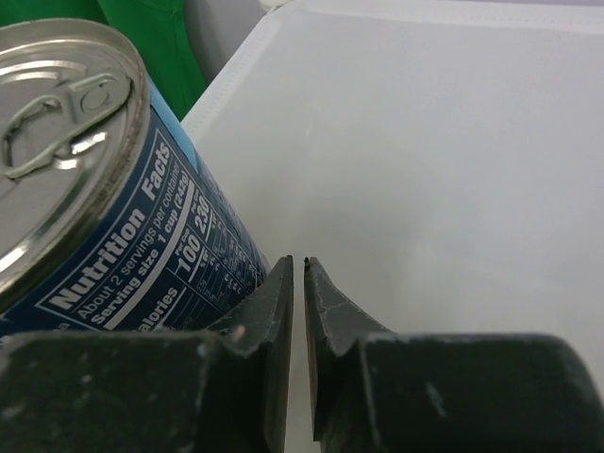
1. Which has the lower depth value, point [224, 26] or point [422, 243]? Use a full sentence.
Looking at point [224, 26] and point [422, 243], what sits nearer the lens is point [422, 243].
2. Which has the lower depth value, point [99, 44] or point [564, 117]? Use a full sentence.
Between point [99, 44] and point [564, 117], the lens is nearest to point [99, 44].
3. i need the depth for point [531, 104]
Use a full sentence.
In camera coordinates, point [531, 104] has a depth of 17.3 cm.
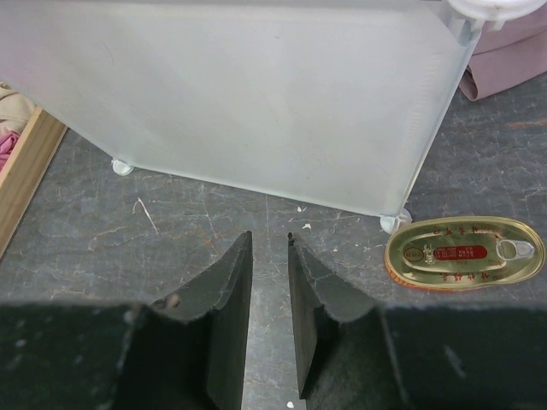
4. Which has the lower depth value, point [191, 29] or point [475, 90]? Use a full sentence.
Looking at point [191, 29] and point [475, 90], what sits nearer the lens is point [191, 29].
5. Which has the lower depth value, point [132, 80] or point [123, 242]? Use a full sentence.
Between point [132, 80] and point [123, 242], the lens is nearest to point [132, 80].
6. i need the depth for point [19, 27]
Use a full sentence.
In camera coordinates, point [19, 27] has a depth of 23.1 cm.
